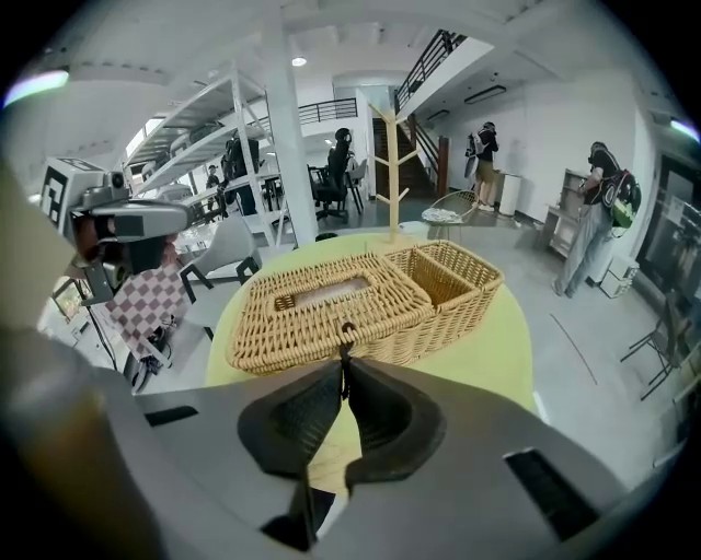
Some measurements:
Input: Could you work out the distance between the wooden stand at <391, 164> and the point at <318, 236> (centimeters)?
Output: about 162 cm
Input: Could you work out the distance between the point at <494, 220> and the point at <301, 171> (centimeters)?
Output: about 272 cm
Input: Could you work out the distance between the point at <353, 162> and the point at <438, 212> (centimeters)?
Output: about 140 cm
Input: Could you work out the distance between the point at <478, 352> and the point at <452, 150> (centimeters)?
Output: about 566 cm
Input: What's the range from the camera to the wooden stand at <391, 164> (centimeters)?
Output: about 33 cm
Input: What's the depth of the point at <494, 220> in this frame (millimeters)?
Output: about 1956 mm
